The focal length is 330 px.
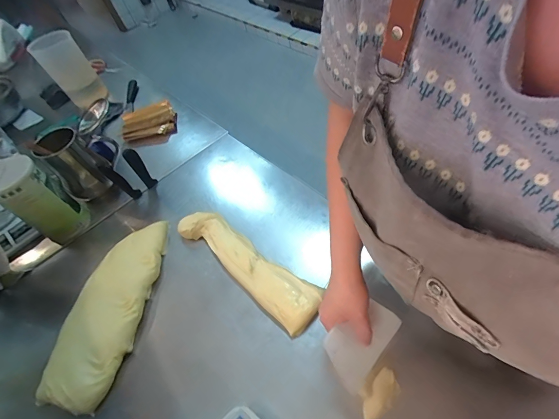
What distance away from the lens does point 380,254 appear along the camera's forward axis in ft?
1.072

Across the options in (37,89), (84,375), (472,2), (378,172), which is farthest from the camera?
(37,89)

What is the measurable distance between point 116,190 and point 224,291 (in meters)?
0.405

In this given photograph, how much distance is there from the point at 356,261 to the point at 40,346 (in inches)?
28.56

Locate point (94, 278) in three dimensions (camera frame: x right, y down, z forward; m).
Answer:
(-0.366, 0.137, 0.675)

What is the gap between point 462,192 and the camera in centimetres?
23.8

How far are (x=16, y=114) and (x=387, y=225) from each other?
0.971m

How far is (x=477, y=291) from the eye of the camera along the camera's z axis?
23.5 centimetres

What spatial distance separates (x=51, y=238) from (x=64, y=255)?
46mm

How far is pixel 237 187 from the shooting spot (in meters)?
0.810

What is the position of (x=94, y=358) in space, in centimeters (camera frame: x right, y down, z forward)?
(-31.1, 25.2, 57.3)

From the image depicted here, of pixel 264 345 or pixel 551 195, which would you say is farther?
pixel 264 345

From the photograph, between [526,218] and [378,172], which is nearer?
[526,218]

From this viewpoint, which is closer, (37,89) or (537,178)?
(537,178)

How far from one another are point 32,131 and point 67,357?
2.186ft

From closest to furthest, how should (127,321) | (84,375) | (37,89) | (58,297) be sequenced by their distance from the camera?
(84,375) < (127,321) < (58,297) < (37,89)

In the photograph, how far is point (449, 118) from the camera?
0.219m

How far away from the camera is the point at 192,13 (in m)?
1.919

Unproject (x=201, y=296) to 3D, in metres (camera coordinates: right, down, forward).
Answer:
(-0.150, 0.168, 0.645)

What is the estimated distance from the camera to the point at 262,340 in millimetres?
578

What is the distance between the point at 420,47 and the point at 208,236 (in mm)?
580

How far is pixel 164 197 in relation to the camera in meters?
0.826

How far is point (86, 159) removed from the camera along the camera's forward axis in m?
0.751
